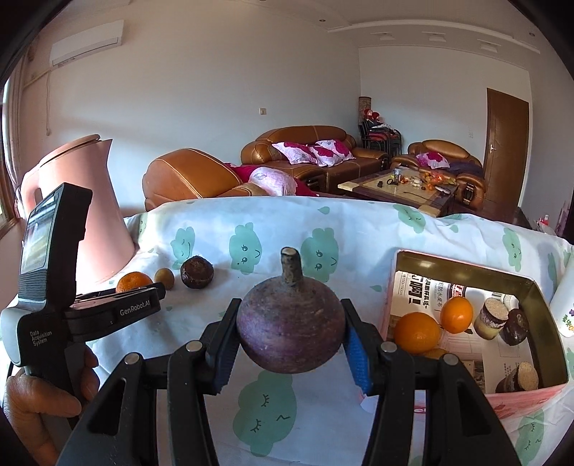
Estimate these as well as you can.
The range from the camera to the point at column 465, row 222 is 8.8 in.
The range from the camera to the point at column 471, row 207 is 90.0 in.
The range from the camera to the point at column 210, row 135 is 83.0 in.
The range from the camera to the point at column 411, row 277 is 8.4 in.
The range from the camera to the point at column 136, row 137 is 61.1 in.
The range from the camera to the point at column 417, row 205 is 49.3 in.
